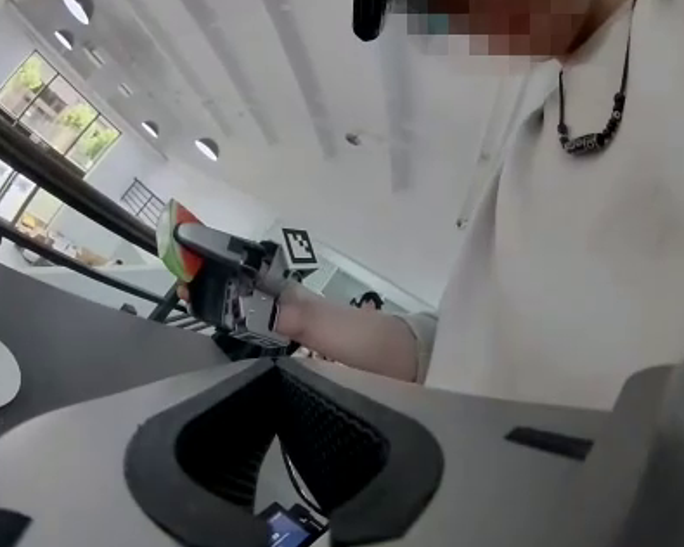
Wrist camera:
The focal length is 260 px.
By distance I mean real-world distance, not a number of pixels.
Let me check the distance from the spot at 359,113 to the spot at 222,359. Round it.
It comes to 11 ft.

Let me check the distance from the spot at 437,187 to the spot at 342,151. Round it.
It comes to 6 ft.

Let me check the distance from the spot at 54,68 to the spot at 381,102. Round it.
It comes to 22 ft.

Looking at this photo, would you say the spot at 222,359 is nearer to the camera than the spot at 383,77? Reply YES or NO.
YES

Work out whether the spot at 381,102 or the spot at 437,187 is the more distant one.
The spot at 437,187, it's more distant.

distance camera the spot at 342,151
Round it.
Depth: 14 ft.

